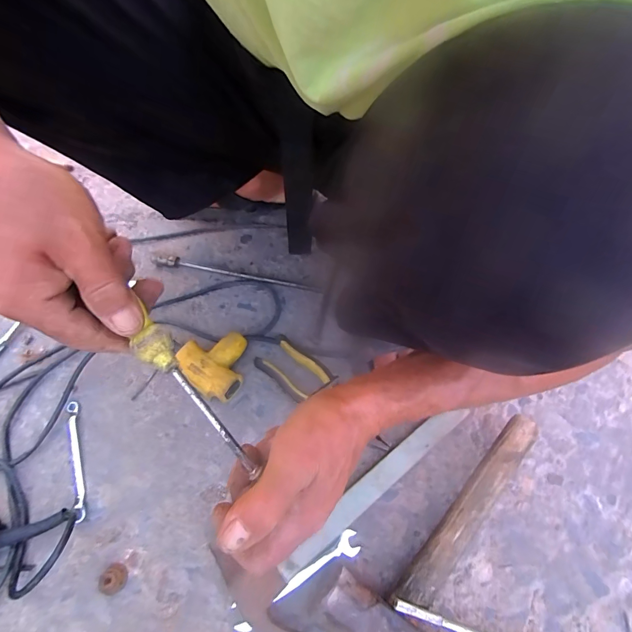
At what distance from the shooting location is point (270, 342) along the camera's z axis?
0.496 metres

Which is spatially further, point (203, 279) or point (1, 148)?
point (203, 279)

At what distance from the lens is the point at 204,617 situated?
0.355 meters

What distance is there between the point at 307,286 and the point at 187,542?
35.4cm

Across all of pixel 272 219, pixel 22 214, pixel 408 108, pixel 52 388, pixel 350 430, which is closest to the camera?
pixel 22 214

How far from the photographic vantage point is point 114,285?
0.673 feet

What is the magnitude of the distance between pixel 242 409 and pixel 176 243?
12.12 inches

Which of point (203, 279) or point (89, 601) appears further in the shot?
point (203, 279)

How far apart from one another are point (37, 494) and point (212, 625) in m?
0.243

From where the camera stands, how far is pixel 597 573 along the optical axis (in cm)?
38.5

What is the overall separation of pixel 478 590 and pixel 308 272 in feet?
1.451

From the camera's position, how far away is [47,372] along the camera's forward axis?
18.53 inches

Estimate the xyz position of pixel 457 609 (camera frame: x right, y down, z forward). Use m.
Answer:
(0.145, 0.301, 0.366)

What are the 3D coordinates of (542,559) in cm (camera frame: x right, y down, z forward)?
(24.7, 26.7, 38.9)

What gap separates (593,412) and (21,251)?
612 mm

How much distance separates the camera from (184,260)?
0.563m

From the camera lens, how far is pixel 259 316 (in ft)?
1.709

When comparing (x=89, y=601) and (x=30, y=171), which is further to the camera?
(x=89, y=601)

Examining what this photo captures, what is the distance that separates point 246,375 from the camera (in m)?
0.472

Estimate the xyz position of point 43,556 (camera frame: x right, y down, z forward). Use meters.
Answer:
(-0.289, 0.255, 0.378)

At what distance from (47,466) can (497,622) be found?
519mm

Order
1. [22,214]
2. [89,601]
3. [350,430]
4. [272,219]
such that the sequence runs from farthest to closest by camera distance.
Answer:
[272,219] > [89,601] > [350,430] > [22,214]

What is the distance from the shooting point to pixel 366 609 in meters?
0.320
